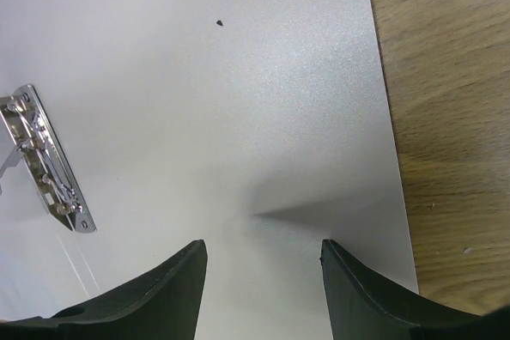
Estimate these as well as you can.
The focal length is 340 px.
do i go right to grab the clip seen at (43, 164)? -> no
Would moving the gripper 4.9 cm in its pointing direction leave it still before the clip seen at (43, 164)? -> yes
